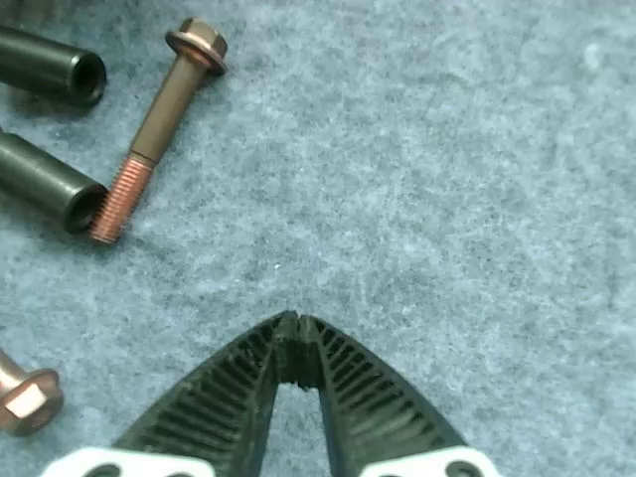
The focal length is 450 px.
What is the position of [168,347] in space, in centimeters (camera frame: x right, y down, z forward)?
(-4.9, 3.3, 13.7)

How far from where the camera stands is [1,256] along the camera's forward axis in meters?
0.142

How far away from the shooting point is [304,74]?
150 mm

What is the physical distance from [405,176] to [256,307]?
0.063m

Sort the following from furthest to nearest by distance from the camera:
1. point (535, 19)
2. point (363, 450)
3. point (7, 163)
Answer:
point (535, 19) → point (7, 163) → point (363, 450)

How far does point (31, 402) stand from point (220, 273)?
60 mm

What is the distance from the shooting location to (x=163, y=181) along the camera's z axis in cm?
14.5

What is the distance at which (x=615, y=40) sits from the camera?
0.150 meters

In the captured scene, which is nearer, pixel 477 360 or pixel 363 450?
pixel 363 450

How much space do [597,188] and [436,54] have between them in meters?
0.068

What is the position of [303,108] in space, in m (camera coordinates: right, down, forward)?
(-0.008, -0.043, 0.148)

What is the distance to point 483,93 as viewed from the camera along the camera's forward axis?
0.148 meters

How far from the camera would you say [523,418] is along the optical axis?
0.132 meters

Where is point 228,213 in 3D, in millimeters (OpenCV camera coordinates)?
(-32, -8, 143)

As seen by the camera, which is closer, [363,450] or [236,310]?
[363,450]

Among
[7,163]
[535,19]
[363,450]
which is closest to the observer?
[363,450]

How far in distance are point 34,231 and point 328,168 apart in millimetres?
96

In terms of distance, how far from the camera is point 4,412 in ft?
0.389

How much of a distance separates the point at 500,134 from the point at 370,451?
10.9 centimetres

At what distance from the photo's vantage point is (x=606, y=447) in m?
0.131

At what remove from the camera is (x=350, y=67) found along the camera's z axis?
150 millimetres

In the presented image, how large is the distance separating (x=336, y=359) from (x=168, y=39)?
4.25 inches
